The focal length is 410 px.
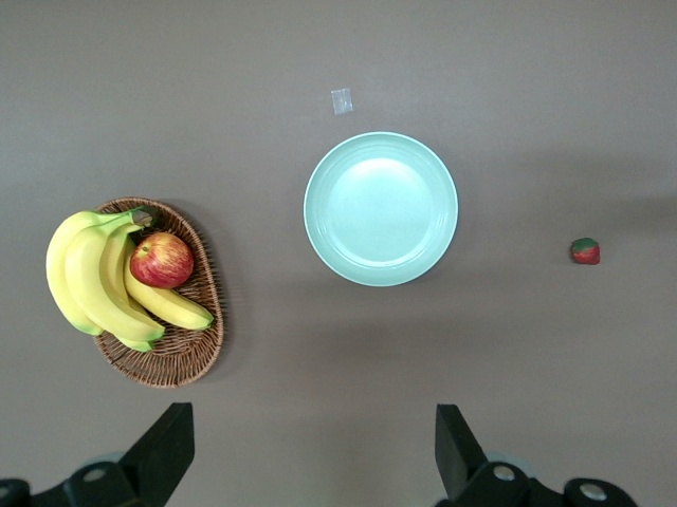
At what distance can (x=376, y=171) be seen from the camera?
21.03 inches

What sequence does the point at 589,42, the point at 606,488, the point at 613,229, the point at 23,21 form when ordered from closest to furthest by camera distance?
the point at 606,488, the point at 589,42, the point at 613,229, the point at 23,21

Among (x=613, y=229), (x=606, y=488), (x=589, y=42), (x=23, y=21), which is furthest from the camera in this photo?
(x=23, y=21)

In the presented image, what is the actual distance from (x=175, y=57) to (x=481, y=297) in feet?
1.716

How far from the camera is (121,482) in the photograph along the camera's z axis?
0.101 meters

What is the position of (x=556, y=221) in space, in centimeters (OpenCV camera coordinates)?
(27.7, -4.8, 52.5)

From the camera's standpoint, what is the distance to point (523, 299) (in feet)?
1.799

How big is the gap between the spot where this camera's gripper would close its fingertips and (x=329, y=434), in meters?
0.497

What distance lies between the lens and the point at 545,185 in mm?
519

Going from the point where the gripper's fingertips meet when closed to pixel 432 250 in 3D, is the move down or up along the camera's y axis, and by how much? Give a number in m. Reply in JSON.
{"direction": "up", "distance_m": 0.072}

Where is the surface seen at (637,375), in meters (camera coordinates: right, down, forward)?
(0.399, 0.159, 0.549)

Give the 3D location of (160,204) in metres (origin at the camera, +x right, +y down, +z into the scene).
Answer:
(-0.245, -0.073, 0.550)

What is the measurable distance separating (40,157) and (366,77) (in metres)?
0.482

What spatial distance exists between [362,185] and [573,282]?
1.007 ft

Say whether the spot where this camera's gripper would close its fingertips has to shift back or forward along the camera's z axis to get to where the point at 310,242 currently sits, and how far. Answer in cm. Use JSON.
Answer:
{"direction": "forward", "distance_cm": 40.3}

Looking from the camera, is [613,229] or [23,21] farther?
[23,21]

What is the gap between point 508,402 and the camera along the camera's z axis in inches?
22.69

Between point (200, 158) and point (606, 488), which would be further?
point (200, 158)

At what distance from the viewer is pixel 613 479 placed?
579 millimetres

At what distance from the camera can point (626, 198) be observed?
1.676 ft

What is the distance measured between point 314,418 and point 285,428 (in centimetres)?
5.0

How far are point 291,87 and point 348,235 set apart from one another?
0.207 meters

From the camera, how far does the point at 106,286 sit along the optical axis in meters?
0.525

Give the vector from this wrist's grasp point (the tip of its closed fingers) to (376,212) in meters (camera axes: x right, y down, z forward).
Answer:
(0.056, -0.122, 0.380)

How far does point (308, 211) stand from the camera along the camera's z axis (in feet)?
1.763

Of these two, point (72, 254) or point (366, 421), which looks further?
point (366, 421)

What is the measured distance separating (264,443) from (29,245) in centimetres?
47.1
